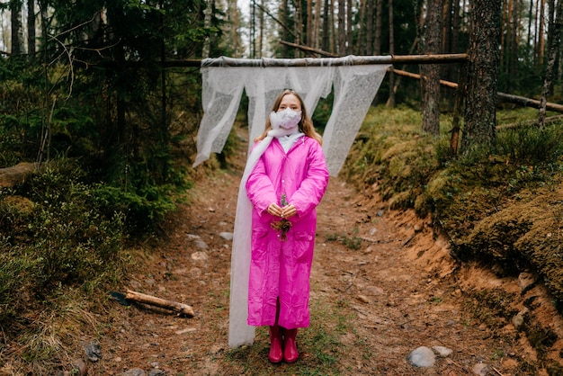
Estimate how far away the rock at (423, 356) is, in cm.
341.2
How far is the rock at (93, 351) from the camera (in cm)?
327.5
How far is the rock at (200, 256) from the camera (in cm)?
582.4
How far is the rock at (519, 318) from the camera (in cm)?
333.3
